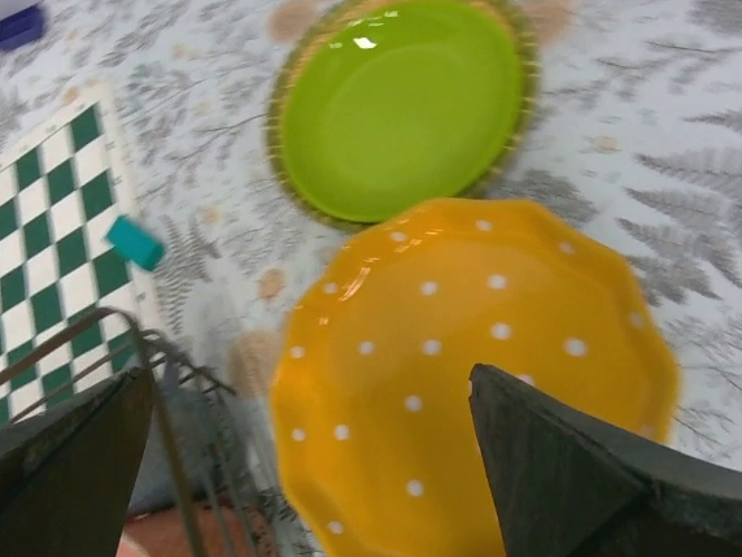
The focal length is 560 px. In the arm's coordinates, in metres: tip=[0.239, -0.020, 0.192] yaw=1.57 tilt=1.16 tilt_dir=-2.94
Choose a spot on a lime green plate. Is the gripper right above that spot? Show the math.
Lime green plate: at (401, 112)
Going straight down, the gripper lands at: (439, 404)
Offset right in the image: about -0.019 m
Offset up in the image: about 0.182 m
Image right, in the arm's axes = (cos(yaw), sin(yaw)) = (cos(1.57), sin(1.57)) = (0.001, 1.000)
Image up, in the arm's axes = (-sin(yaw), cos(yaw)) = (-1.000, 0.001)
Move = offset right * image right + offset up * image up = -0.019 * (0.001, 1.000) + 0.182 * (-1.000, 0.001) = (-0.182, -0.019) m
Goal = tip + move = (0.239, -0.020) + (-0.182, -0.019) = (0.057, -0.039) m
Length of the move = sqrt((-0.182)^2 + (-0.019)^2) = 0.183 m
Lined up (within 0.02 m)? 0.183 >= 0.02, so no
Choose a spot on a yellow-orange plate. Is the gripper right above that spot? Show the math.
Yellow-orange plate: at (470, 283)
Going straight down, the gripper lands at: (439, 404)
Offset right in the image: about 0.019 m
Offset up in the image: about 0.060 m
Image right, in the arm's axes = (cos(yaw), sin(yaw)) = (cos(1.57), sin(1.57)) = (0.001, 1.000)
Image up, in the arm's axes = (-sin(yaw), cos(yaw)) = (-1.000, 0.001)
Move = offset right * image right + offset up * image up = 0.019 * (0.001, 1.000) + 0.060 * (-1.000, 0.001) = (-0.060, 0.019) m
Goal = tip + move = (0.239, -0.020) + (-0.060, 0.019) = (0.179, -0.001) m
Length of the move = sqrt((-0.060)^2 + 0.019^2) = 0.063 m
Lined up (within 0.02 m)? 0.063 >= 0.02, so no
